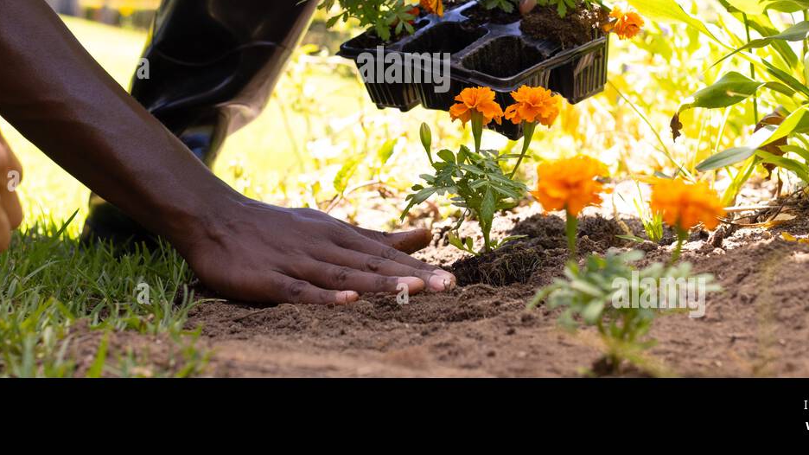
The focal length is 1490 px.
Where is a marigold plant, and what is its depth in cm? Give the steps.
Location: (482, 165)
Edges: (451, 241), (523, 86)
Span in the image = √((523 - 451)² + (241 - 86)²) = 171 px
Actual span ≈ 12.3 cm
Depth = focal length · actual span / span in the image = 1490 · 12.3 / 171 = 107.2 cm
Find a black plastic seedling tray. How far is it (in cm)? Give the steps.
Location: (481, 63)
Edges: (340, 54), (605, 67)
Span in the image = √((605 - 340)² + (67 - 54)²) = 265 px
Actual span ≈ 19.9 cm
Depth = focal length · actual span / span in the image = 1490 · 19.9 / 265 = 111.9 cm
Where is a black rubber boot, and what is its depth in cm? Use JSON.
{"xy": [227, 19], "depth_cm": 124.2}
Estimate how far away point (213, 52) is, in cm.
126.0
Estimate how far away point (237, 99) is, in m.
1.276
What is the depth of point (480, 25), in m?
1.134
